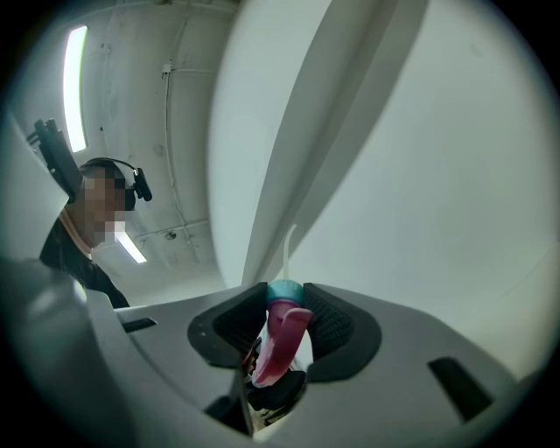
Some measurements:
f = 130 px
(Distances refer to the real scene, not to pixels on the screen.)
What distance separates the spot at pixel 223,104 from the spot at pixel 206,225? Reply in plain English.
In the real scene, the spot at pixel 223,104 and the spot at pixel 206,225 are separated by 229 cm, point to point.
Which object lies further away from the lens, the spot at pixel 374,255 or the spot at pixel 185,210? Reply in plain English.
Between the spot at pixel 374,255 and the spot at pixel 185,210, the greater distance from the camera belongs to the spot at pixel 185,210.
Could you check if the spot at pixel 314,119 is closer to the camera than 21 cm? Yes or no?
no
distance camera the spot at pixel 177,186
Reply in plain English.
The z-distance from the camera to the spot at pixel 177,186 is 162 cm.
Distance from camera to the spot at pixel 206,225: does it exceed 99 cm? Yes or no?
yes
